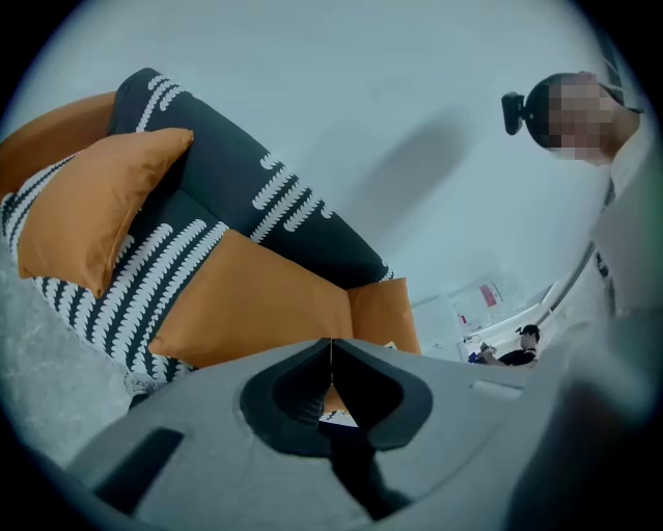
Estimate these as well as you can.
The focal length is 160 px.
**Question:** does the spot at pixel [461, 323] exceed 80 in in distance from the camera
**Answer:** No

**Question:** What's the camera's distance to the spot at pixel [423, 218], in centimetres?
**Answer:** 60.4 cm

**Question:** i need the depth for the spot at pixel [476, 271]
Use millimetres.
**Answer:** 814 mm

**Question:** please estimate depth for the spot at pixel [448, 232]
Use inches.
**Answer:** 25.1 in

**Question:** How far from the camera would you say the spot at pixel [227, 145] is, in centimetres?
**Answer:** 37.8 cm

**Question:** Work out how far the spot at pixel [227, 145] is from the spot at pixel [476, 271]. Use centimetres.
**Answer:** 143.0 cm

